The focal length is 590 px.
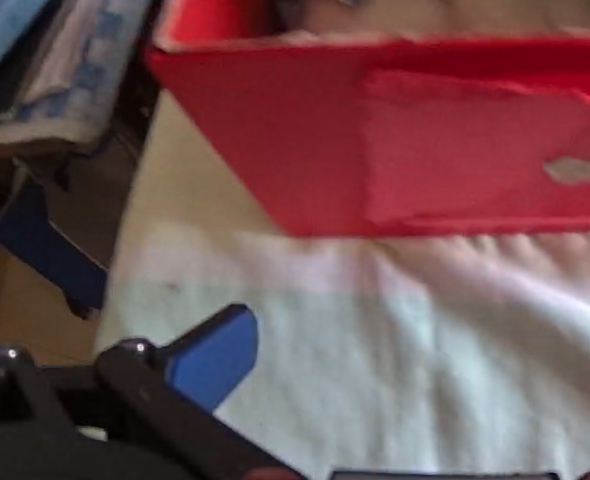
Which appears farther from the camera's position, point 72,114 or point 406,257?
point 72,114

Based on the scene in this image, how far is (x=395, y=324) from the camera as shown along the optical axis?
227 mm

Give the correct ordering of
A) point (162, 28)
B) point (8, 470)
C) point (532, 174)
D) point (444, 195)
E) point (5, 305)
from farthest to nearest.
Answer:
point (5, 305), point (444, 195), point (532, 174), point (162, 28), point (8, 470)

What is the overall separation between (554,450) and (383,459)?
64 mm

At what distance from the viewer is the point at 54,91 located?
14.24 inches

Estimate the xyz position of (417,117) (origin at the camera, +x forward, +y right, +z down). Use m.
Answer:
(0.148, 0.032, -0.032)

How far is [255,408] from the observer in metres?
0.234

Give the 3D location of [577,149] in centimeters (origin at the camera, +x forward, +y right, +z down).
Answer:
(15.3, 8.1, -2.5)

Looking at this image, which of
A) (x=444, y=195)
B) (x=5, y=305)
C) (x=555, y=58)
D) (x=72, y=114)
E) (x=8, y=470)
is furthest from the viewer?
(x=5, y=305)

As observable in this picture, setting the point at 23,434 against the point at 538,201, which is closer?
the point at 23,434

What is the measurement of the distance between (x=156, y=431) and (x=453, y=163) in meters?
0.124

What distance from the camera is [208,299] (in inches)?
10.17

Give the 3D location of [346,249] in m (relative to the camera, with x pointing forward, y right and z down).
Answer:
(0.245, 0.022, 0.004)

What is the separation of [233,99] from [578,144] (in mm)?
98

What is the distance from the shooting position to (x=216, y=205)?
27.5cm

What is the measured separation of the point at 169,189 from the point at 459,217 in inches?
5.80

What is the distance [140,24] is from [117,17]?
22 mm

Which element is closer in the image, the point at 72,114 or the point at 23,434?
the point at 23,434

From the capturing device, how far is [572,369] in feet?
0.653

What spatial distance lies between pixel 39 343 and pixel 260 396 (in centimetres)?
114.5

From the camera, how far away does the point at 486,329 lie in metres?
0.215

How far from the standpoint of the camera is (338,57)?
0.431ft

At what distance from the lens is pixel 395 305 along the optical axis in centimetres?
23.0
